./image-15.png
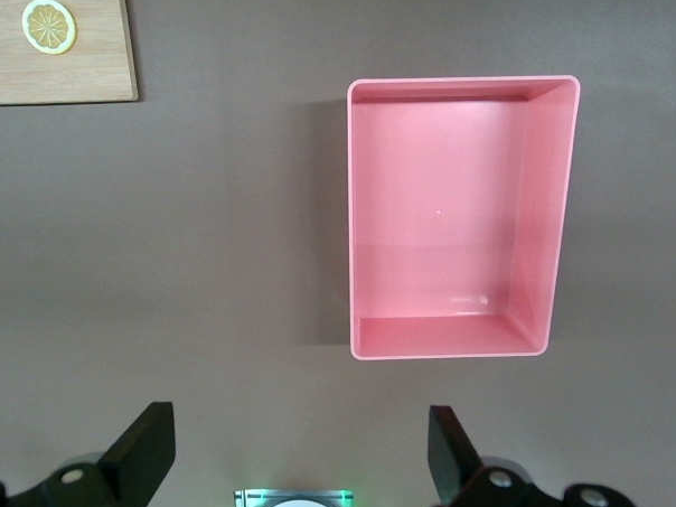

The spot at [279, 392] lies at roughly 65.5 cm from the camera.
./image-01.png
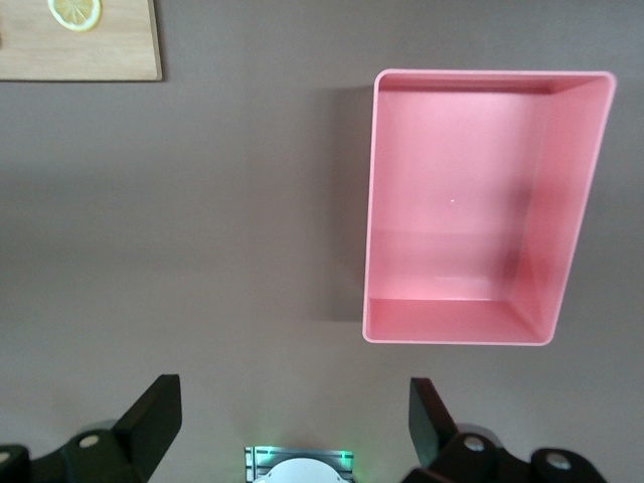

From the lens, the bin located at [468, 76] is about 39.8 cm away.
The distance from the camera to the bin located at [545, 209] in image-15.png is 51.3 cm.
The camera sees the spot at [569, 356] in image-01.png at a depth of 61.2 cm.
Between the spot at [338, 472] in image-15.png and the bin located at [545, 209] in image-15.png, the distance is 51.1 cm.
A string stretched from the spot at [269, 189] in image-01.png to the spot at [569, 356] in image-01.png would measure 53.4 cm.
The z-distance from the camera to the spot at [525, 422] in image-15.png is 67.5 cm.
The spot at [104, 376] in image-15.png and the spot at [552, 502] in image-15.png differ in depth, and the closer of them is the spot at [552, 502] in image-15.png.
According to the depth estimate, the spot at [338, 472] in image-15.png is 69.8 cm from the camera.
